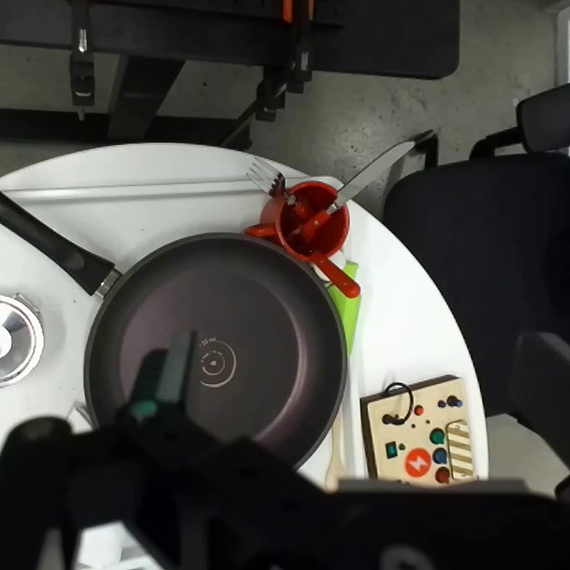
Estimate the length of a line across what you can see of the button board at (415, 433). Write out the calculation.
True span ≈ 15.0 cm
Edges: (363, 440), (470, 427)
Span in the image = √((470 − 363)² + (440 − 427)²) = 108 px
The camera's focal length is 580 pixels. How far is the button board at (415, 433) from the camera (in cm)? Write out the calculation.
Depth = focal length × true span / span in the image = 580 × 15.0 / 108 = 80.6 cm
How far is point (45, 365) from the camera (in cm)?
67.3
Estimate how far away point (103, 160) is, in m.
0.681
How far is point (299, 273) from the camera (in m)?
0.680
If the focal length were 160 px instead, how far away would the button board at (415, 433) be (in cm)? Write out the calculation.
Depth = focal length × true span / span in the image = 160 × 15.0 / 108 = 22.2 cm
